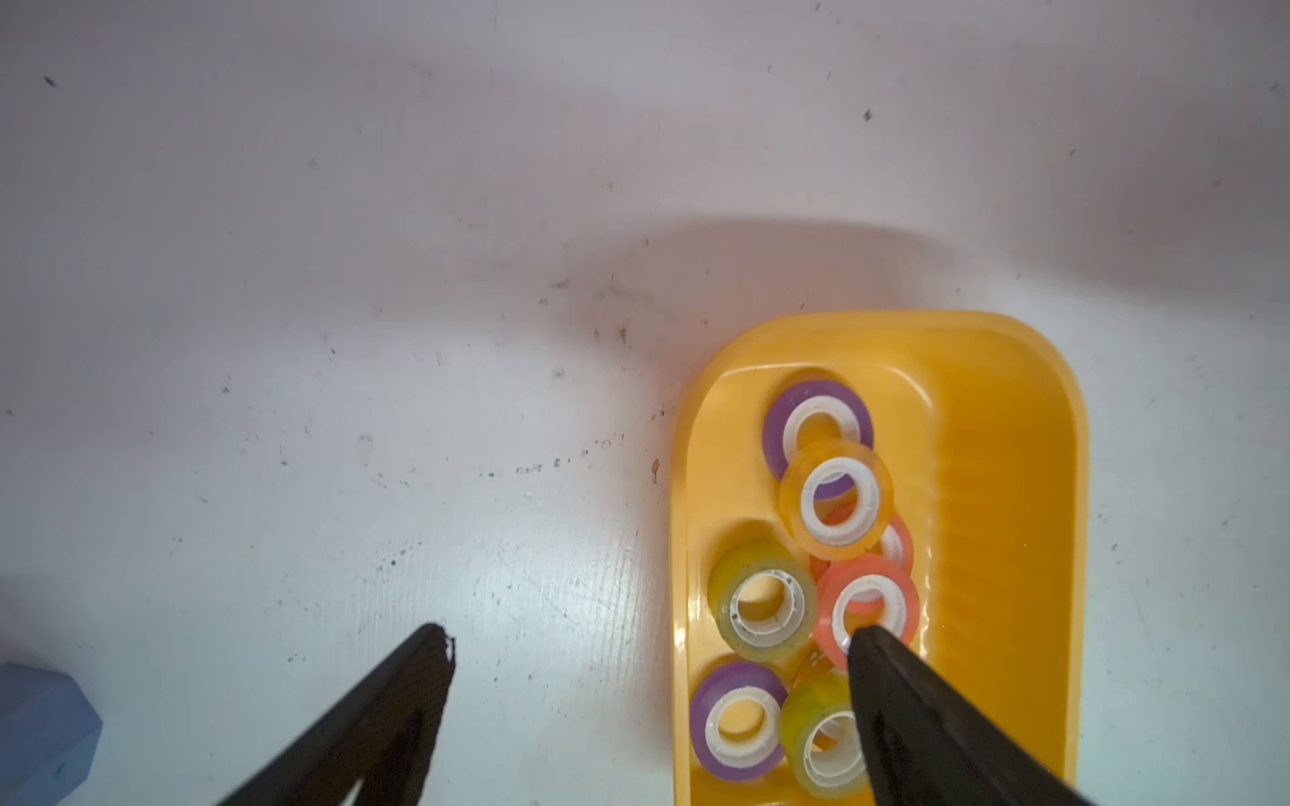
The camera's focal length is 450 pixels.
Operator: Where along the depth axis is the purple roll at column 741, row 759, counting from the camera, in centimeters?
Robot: Maybe 23 cm.
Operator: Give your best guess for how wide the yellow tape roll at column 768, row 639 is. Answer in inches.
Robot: I'd estimate 2 in.
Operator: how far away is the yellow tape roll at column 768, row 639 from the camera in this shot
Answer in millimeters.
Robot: I'd estimate 217 mm.
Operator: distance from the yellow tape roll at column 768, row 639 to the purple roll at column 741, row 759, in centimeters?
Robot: 6 cm or so.
